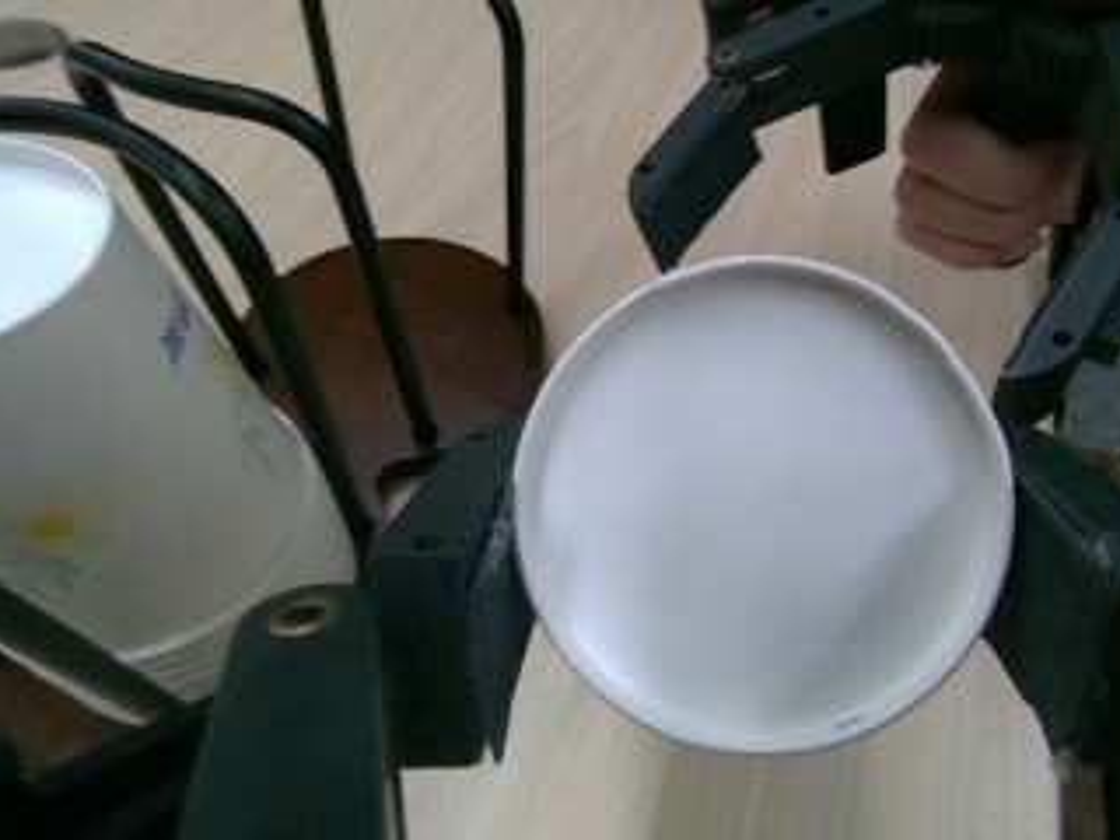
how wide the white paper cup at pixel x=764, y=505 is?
Roughly 5.3 cm.
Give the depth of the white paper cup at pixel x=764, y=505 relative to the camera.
I'd estimate 8.4 cm.
